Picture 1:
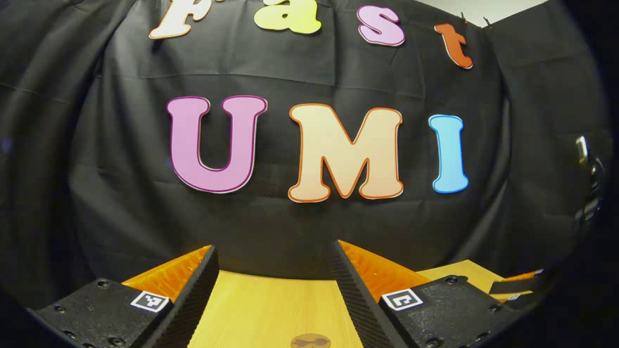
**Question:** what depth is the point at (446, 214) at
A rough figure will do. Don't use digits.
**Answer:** Six hundred sixty millimetres.

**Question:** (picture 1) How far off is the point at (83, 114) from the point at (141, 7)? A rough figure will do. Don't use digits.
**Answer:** Six hundred thirty-one millimetres.

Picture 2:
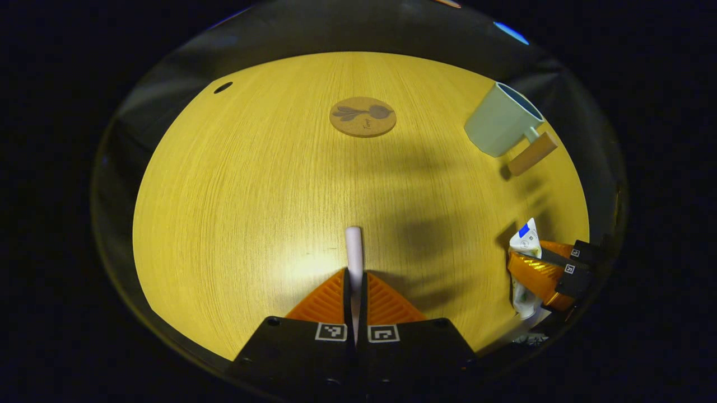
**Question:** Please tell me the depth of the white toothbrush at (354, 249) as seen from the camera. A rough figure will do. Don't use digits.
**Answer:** One hundred forty-four millimetres.

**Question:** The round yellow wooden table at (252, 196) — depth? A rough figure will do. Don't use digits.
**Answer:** One hundred sixty-five millimetres.

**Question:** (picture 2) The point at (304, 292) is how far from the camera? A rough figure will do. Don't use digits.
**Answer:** One hundred thirty-six millimetres.

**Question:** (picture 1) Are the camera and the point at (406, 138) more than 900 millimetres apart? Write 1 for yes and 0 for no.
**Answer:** 0

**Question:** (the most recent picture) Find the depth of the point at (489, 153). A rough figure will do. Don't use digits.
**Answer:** One hundred eighty-four millimetres.

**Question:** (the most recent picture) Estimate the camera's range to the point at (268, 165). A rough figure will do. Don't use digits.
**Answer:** One hundred seventy-nine millimetres.

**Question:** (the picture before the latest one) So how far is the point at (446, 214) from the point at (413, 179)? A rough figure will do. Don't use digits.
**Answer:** Two hundred eight millimetres.

